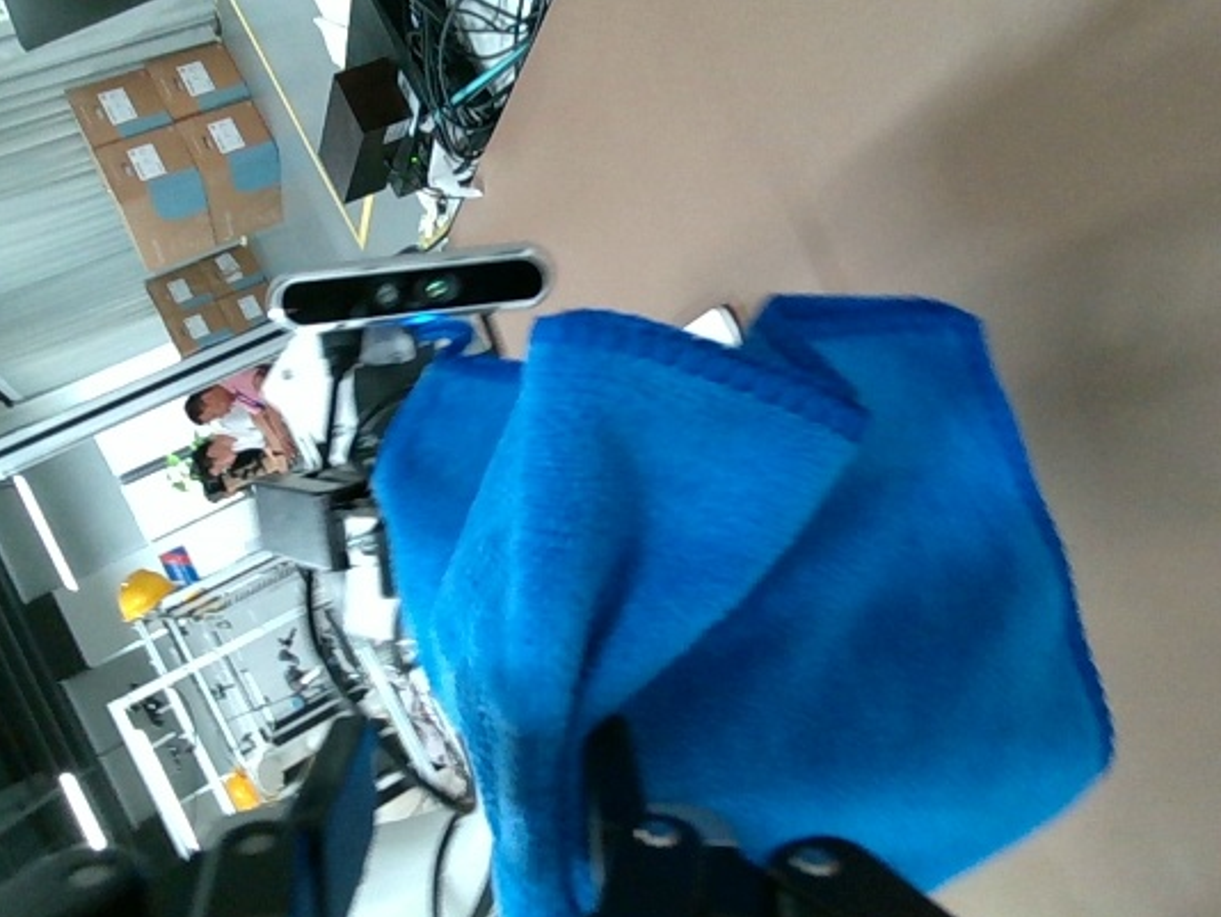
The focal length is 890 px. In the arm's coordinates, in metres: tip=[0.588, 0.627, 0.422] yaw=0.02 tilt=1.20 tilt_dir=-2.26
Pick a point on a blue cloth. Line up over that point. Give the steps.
Blue cloth: at (773, 549)
Going straight down, the gripper lands at: (928, 489)
Gap right in the picture ≈ 0.002 m
Gap up in the picture ≈ 0.025 m, ignoring height (the point only appears below the landing spot because of the viewpoint)
Picture right, in the arm's axes = (cos(yaw), sin(yaw)) = (cos(0.02), sin(0.02)) = (1.000, 0.020)
Picture up, in the arm's axes = (-sin(yaw), cos(yaw)) = (-0.020, 1.000)
Move = gap right × picture right + gap up × picture up = 0.002 × (1.000, 0.020) + 0.025 × (-0.020, 1.000) = (0.002, 0.025) m
Target = tip + move = (0.588, 0.627) + (0.002, 0.025) = (0.590, 0.652) m
Length of the move = √(0.002² + 0.025²) = 0.025 m
Lined up to begin with (within 0.02 m)? 0.025 ≥ 0.02, so no
